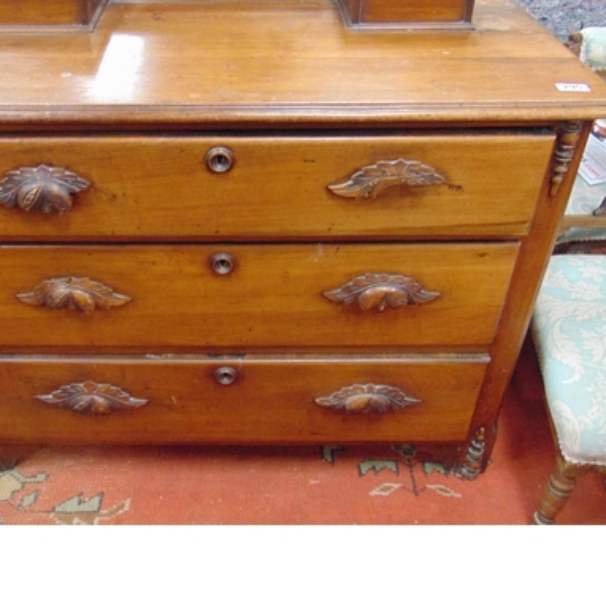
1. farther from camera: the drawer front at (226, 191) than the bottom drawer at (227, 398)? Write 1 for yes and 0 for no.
0
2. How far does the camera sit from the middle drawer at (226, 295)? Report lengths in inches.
54.3 inches
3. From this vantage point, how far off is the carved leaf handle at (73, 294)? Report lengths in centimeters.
135.3 centimeters
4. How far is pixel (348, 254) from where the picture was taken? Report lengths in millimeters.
1336 millimeters
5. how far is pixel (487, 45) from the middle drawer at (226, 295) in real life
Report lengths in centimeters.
53.2 centimeters
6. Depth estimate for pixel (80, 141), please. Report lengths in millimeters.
1231 millimeters
